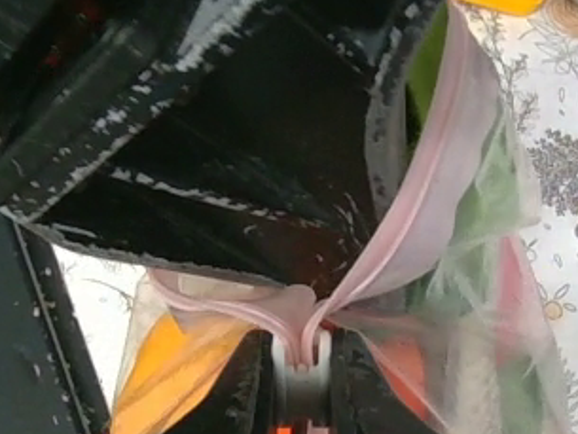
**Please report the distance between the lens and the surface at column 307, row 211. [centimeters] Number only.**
14.1

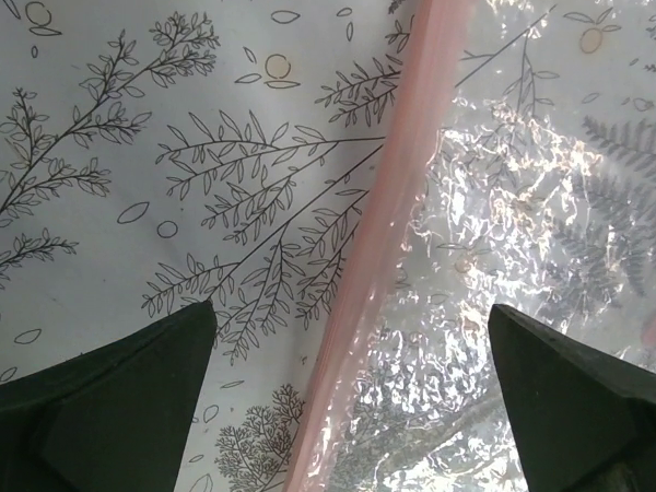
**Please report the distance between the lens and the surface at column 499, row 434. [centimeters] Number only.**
21.1

